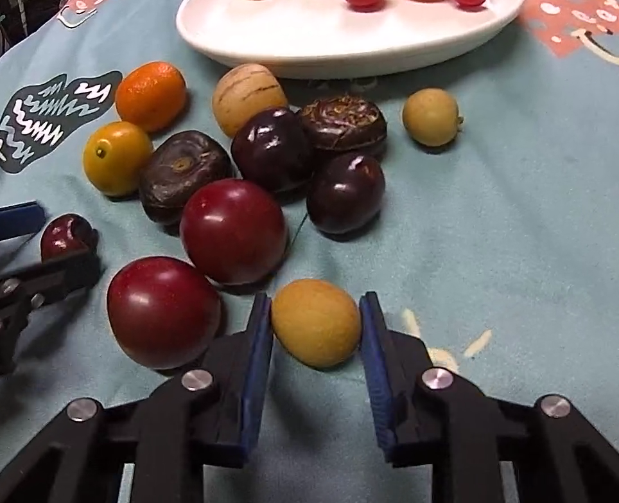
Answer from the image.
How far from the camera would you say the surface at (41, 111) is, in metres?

0.274 metres.

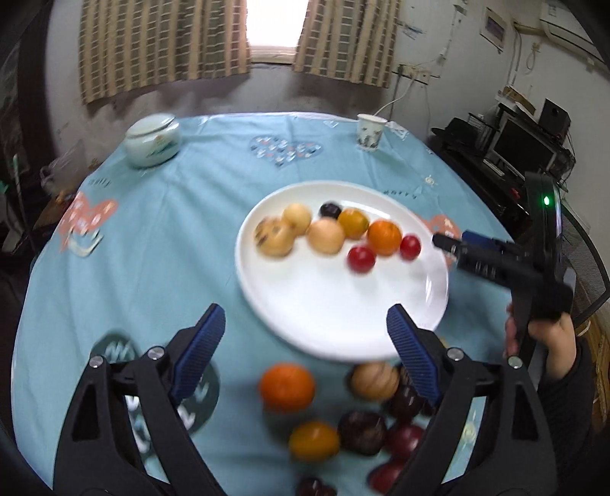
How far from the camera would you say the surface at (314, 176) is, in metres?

0.418 metres.

